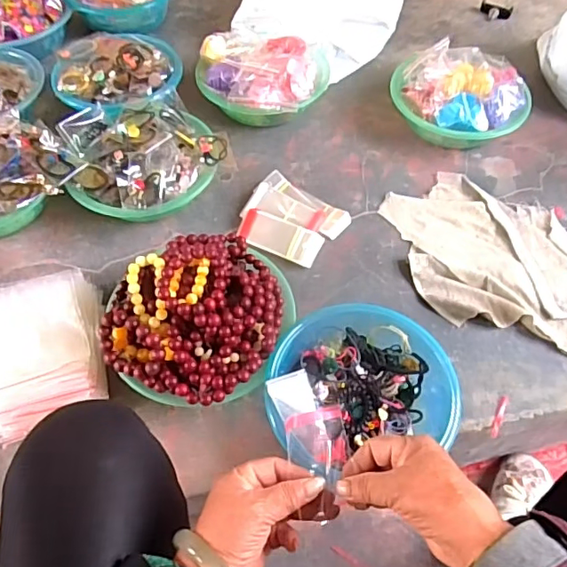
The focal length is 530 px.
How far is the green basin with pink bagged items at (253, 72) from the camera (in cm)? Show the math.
Endpoints: (195, 79), (329, 79)
Real span ≈ 24.4 cm
Span in the image = 329 − 195 = 134 px
Depth = focal length × real span / span in the image = 530 × 24.4 / 134 = 96.5 cm
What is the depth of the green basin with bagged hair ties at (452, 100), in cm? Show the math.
Endpoints: (389, 93), (531, 93)
Real span ≈ 25.4 cm
Span in the image = 531 − 389 = 142 px
Depth = focal length × real span / span in the image = 530 × 25.4 / 142 = 94.8 cm
